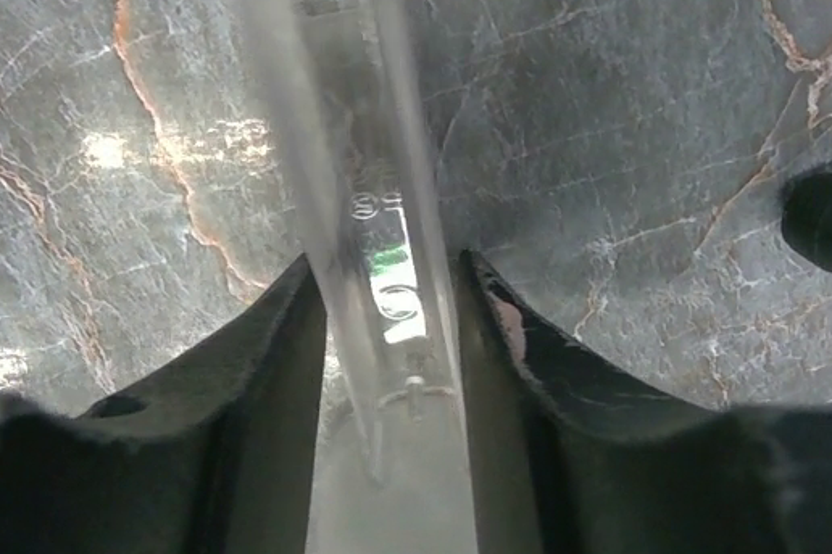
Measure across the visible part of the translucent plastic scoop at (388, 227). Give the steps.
Physical span ~ 2.9 cm
Edges: (302, 242), (437, 219)
Span in pixels = sqrt((437 - 302)**2 + (242 - 219)**2) = 137 px
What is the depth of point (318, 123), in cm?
13.7
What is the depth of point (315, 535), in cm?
18.9
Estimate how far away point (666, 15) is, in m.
0.127
